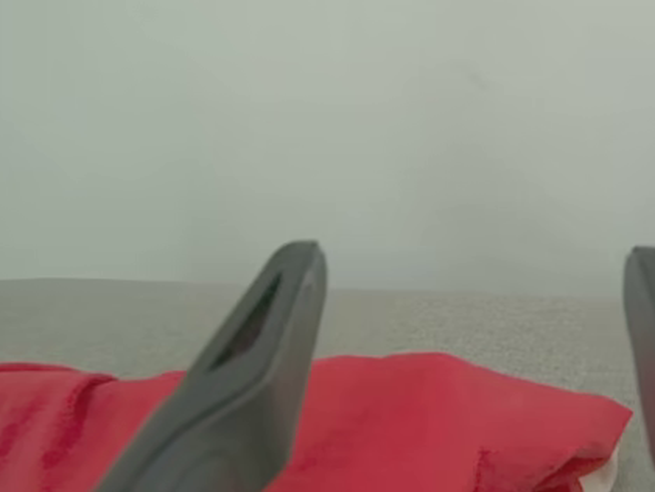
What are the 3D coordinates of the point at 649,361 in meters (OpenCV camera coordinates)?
(0.038, 0.014, 0.087)

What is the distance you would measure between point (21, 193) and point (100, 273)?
0.12 meters

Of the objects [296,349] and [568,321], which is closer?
[296,349]

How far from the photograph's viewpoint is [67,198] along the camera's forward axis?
0.90m

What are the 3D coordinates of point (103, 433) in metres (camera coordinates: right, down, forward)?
(-0.059, 0.049, 0.225)

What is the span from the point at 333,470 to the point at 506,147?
456mm

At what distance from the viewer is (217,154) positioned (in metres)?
0.77

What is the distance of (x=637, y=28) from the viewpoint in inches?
21.23

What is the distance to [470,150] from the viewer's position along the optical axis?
2.131 feet

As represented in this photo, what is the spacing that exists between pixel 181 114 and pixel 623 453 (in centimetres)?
59.1

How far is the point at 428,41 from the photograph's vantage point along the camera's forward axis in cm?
62.2

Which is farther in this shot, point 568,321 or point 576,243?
point 576,243

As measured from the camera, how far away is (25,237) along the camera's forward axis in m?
0.95

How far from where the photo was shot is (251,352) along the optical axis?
8.9 centimetres

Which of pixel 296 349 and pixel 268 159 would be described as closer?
pixel 296 349

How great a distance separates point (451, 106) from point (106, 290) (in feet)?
0.99

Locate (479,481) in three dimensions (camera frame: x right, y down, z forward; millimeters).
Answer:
(41, 64, 211)

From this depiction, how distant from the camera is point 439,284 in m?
0.73

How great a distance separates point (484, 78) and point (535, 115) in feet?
0.17

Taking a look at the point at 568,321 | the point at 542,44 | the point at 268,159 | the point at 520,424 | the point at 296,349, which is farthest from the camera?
the point at 268,159

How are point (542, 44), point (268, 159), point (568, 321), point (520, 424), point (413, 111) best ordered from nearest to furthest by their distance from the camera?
point (520, 424)
point (568, 321)
point (542, 44)
point (413, 111)
point (268, 159)

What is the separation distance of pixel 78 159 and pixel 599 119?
550 mm

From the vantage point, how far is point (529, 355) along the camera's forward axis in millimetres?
359
